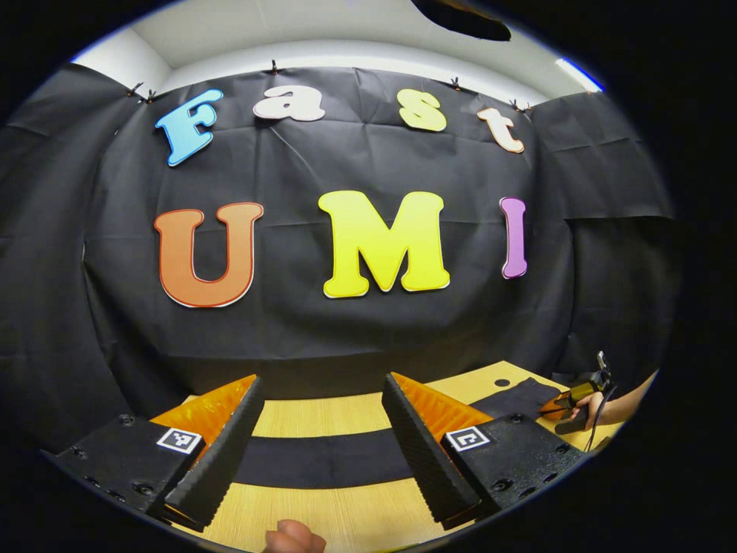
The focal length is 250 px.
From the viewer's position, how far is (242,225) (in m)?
0.497

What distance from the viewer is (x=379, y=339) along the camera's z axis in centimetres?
60.6

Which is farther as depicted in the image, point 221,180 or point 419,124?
point 419,124

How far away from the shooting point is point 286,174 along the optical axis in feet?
1.741

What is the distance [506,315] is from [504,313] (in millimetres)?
17

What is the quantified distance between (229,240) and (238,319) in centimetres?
21.0

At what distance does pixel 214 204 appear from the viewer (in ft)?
1.569

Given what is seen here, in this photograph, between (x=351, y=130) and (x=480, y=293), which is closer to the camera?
(x=351, y=130)

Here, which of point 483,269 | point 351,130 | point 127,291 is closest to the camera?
point 127,291

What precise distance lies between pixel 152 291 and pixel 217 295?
187mm

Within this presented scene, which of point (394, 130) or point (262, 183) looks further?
point (394, 130)

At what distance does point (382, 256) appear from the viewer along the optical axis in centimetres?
59.9

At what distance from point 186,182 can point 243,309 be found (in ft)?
1.328

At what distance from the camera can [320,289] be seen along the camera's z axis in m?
0.555

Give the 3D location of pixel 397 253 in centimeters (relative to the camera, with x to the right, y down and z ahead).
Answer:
(7.3, -6.4, 61.2)

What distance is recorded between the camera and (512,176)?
2.538 feet

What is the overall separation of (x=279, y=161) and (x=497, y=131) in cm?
85.6

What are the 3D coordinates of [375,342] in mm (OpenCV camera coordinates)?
(20, 187, 602)

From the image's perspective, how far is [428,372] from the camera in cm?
66.7

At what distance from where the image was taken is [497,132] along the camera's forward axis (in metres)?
0.730

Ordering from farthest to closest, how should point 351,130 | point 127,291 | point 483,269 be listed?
point 483,269
point 351,130
point 127,291

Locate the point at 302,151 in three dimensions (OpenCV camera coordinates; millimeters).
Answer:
(-153, -364, 538)

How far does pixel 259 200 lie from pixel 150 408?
75.9 centimetres
